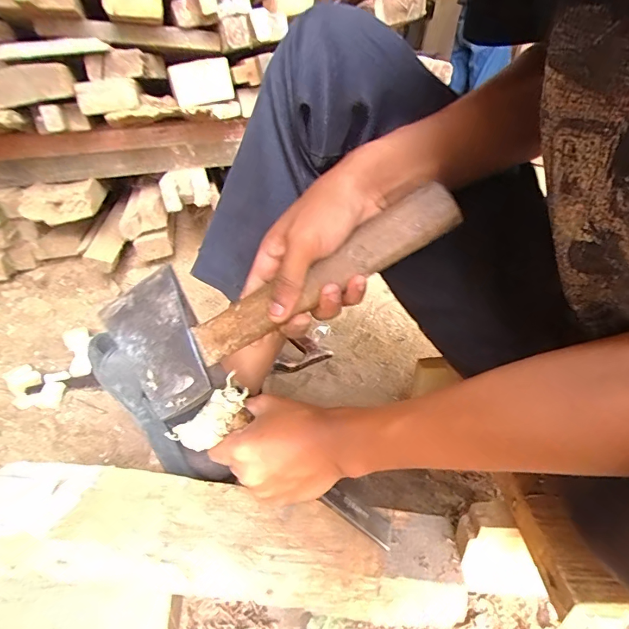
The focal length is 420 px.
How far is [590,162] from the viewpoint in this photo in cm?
17.8

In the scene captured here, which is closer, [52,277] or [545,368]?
[545,368]

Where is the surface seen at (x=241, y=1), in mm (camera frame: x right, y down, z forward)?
(-144, -618, 821)

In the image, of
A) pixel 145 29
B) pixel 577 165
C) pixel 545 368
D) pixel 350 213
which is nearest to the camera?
pixel 577 165

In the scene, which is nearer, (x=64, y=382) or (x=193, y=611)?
(x=193, y=611)

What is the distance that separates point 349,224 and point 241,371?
20.3 cm

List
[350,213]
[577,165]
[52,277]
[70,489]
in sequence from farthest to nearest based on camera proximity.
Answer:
[52,277], [70,489], [350,213], [577,165]

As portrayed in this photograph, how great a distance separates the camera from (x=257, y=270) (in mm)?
313

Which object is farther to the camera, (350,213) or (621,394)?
(350,213)

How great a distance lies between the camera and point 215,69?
2.821ft

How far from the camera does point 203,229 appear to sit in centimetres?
110.6

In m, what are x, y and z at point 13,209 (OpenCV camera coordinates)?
(-0.635, -0.222, 0.878)

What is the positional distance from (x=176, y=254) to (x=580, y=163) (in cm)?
99.2

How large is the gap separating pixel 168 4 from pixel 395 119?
74.4 cm

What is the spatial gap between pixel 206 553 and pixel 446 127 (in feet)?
1.25

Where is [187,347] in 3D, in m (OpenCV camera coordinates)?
(-0.095, 0.025, 0.312)

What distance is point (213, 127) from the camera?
3.356 ft

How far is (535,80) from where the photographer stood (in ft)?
1.01

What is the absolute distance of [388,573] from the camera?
1.111 feet

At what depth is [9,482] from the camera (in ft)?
1.20

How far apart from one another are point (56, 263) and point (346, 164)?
96.3 centimetres

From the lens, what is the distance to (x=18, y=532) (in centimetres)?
32.9

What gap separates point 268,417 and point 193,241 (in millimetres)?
854
